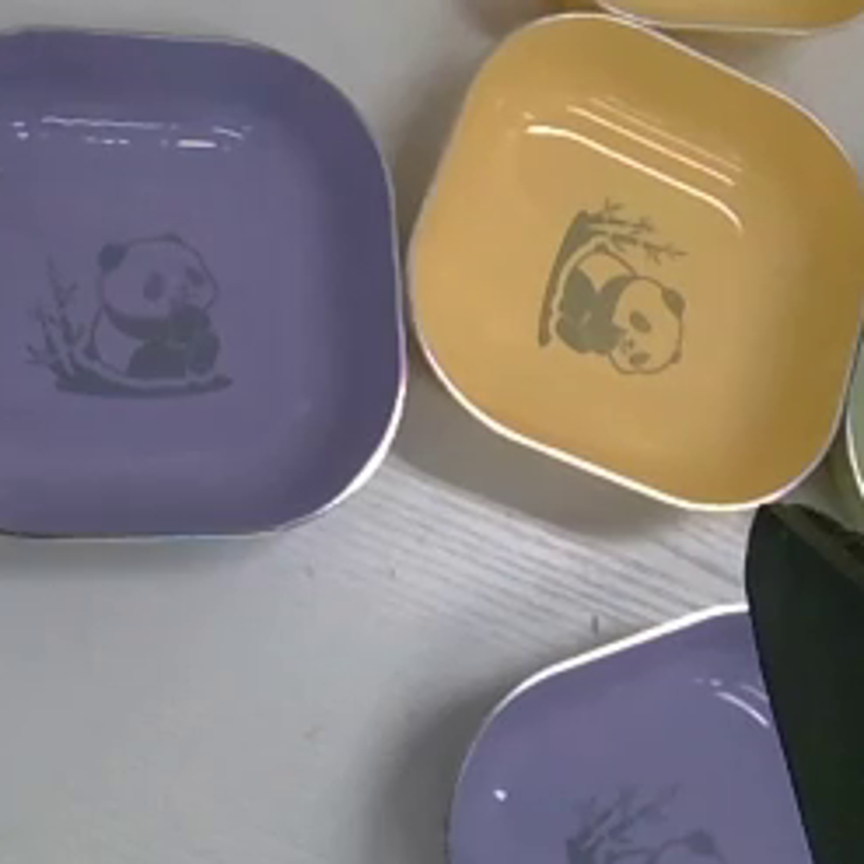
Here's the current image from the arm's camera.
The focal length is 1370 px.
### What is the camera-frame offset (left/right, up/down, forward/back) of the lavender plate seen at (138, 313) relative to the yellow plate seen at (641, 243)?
Left: 15.5 centimetres; down: 2.5 centimetres; back: 4.8 centimetres

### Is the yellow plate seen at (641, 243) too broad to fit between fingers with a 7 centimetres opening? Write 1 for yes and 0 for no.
1

